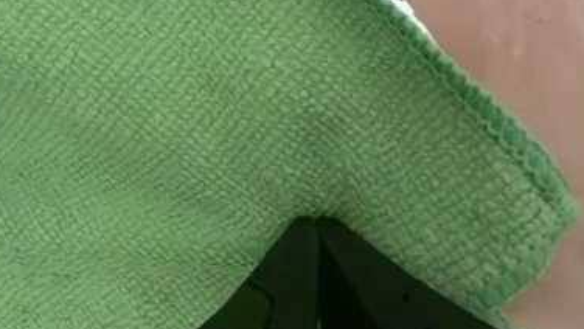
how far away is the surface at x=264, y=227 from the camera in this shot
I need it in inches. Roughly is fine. Somewhere near 4 inches.
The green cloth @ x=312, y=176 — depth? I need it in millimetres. It's about 106 millimetres away.
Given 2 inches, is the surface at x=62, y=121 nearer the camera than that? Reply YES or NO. NO
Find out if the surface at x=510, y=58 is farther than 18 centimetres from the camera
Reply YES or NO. NO
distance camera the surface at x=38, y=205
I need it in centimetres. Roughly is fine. About 12 centimetres from the camera.
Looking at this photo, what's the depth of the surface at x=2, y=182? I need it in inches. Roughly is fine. 5 inches or so.
